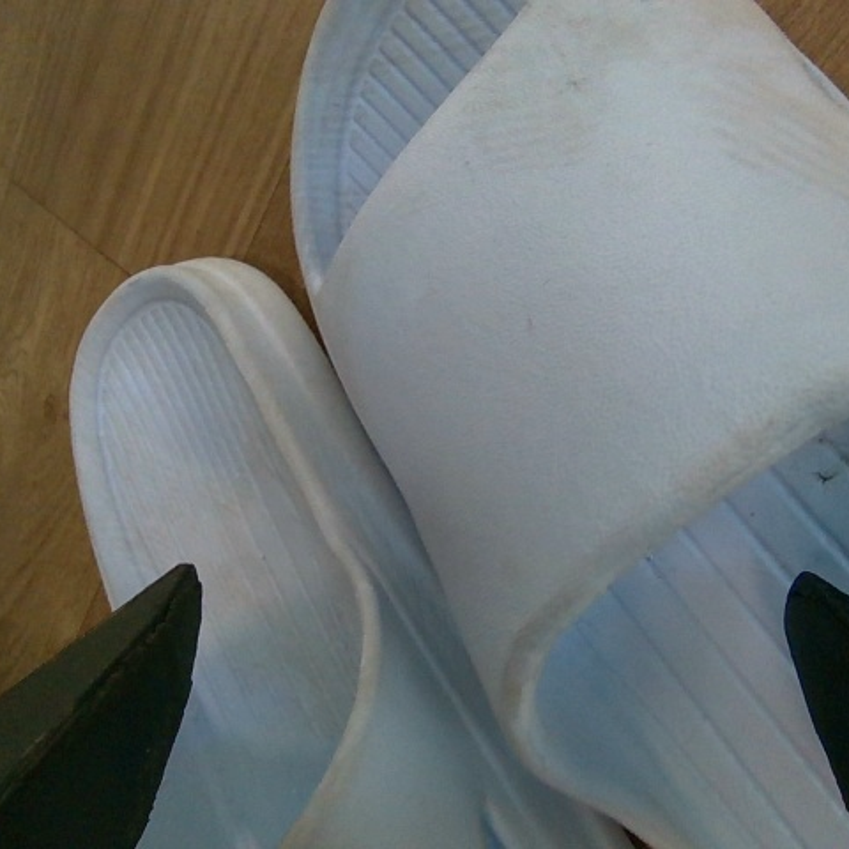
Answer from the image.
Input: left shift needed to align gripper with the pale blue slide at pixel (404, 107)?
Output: yes
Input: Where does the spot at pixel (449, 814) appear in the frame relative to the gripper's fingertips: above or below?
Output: below
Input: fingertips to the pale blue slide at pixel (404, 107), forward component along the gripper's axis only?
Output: 79mm
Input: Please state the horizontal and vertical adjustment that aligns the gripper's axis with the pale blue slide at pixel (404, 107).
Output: left 15mm and up 56mm
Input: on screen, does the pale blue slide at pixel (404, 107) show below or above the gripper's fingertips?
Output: above
